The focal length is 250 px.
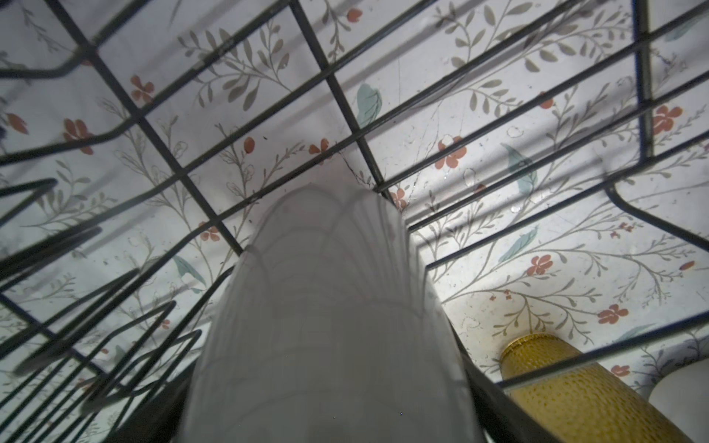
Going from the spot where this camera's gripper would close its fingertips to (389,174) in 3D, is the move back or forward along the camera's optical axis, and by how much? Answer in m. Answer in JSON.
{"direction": "forward", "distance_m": 0.036}

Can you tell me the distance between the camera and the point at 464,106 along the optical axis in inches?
4.60

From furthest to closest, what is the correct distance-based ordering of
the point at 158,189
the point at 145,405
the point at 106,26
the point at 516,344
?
the point at 516,344
the point at 158,189
the point at 106,26
the point at 145,405

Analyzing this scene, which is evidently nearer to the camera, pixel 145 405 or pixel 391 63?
pixel 145 405

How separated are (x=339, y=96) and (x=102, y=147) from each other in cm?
12.8

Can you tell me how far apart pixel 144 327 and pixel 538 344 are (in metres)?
0.281

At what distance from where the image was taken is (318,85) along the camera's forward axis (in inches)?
4.55

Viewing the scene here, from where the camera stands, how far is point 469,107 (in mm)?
117

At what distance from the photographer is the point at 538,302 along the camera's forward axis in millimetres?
165

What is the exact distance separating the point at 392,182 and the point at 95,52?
0.152 m

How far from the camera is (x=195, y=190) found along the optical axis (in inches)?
5.49

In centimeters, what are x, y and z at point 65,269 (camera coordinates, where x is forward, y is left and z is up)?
(16.6, 18.2, -3.1)

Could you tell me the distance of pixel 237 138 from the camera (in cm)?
12.7

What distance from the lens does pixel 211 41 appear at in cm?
11.1

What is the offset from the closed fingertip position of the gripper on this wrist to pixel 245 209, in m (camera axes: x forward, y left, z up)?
(0.047, 0.052, 0.056)

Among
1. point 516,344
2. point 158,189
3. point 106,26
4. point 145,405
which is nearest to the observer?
point 145,405

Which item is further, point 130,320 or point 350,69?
point 130,320

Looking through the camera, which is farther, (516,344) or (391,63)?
(516,344)

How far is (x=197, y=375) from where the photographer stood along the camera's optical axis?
66mm

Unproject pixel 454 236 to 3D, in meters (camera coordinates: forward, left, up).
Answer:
(0.146, -0.069, -0.010)

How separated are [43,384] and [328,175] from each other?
303 mm

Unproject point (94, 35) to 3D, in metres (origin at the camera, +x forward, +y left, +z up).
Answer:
(0.111, 0.109, 0.078)

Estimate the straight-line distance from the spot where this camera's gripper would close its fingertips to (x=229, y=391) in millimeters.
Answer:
48

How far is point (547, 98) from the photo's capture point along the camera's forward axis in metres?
0.114

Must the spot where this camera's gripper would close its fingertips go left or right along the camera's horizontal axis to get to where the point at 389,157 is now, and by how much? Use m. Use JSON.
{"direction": "right", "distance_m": 0.026}

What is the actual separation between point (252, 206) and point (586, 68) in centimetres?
17.1
